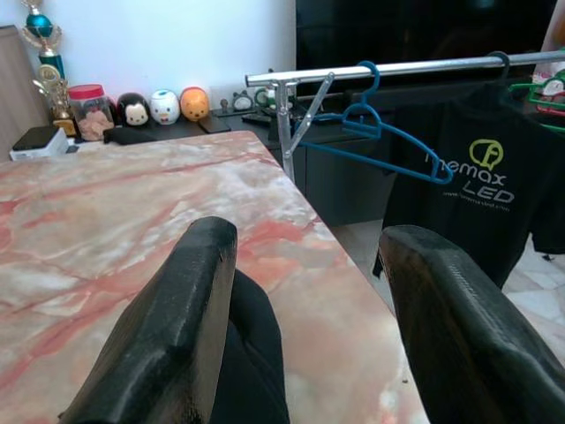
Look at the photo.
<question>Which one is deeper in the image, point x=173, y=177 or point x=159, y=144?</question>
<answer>Point x=159, y=144 is further.</answer>
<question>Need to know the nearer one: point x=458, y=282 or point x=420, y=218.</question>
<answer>Point x=458, y=282 is closer.</answer>
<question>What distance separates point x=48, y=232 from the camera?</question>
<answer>Point x=48, y=232 sits about 413mm away.</answer>
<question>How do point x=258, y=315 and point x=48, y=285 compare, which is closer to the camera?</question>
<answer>Point x=258, y=315 is closest.</answer>
